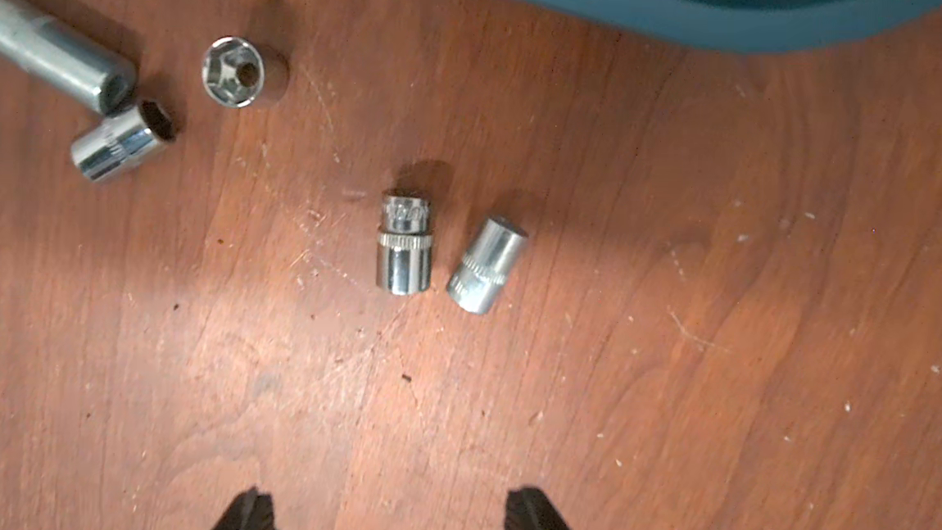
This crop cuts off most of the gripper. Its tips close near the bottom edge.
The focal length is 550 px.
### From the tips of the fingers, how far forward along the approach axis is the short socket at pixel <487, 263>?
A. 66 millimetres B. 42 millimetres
A

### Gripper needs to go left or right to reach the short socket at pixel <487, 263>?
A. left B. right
B

